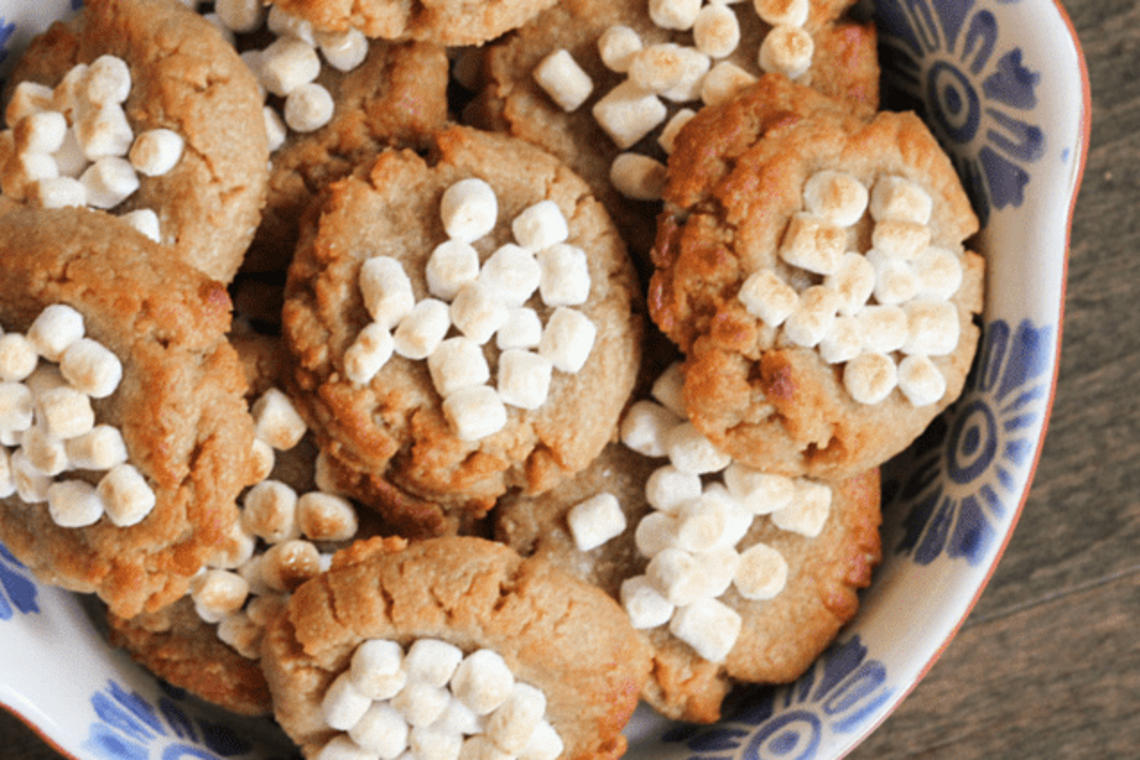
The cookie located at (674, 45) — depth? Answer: Approximately 318 millimetres.
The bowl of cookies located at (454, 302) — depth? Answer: Approximately 303 millimetres.
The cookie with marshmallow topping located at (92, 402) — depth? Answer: Approximately 294 millimetres.
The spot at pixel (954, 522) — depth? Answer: Approximately 314 millimetres.
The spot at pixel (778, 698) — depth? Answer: Approximately 325 millimetres.
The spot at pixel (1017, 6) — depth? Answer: Approximately 305 millimetres.
